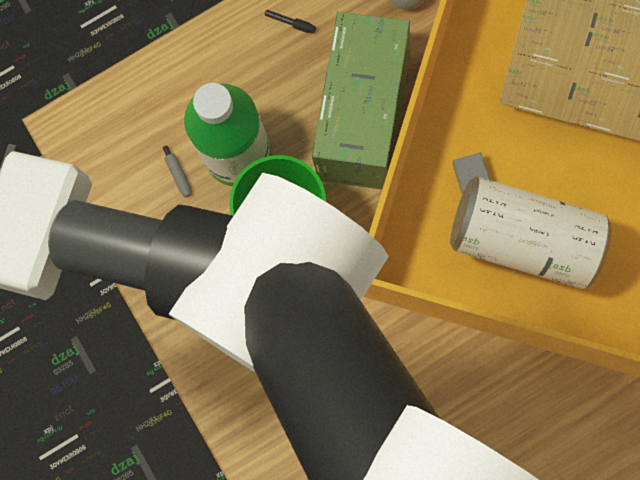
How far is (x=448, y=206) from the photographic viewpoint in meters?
1.06

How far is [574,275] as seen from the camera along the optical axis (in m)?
0.98

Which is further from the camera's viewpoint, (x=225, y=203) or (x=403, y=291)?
(x=225, y=203)

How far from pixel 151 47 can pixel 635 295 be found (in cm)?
49.7

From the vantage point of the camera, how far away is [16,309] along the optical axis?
6.302 feet

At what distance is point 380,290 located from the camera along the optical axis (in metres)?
0.99

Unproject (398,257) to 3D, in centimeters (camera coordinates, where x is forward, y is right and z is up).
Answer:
(105.2, 7.0, -1.5)

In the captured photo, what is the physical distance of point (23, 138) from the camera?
6.517 feet

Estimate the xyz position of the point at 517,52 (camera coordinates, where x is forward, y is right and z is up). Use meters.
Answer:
(0.999, 0.166, 0.158)

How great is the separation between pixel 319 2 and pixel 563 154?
0.27 meters

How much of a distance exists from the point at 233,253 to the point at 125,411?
1.26 m

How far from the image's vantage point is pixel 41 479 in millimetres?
1856

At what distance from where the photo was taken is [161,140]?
1097mm

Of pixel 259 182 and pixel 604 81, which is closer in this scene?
pixel 259 182

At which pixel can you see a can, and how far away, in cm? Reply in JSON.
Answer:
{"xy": [531, 233], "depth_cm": 97.2}

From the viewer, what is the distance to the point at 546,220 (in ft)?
3.20

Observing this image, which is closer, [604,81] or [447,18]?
[604,81]

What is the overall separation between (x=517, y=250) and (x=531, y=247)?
1.2 centimetres
